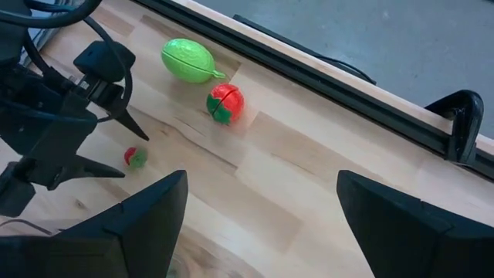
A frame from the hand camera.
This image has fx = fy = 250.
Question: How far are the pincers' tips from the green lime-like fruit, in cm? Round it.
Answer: 23 cm

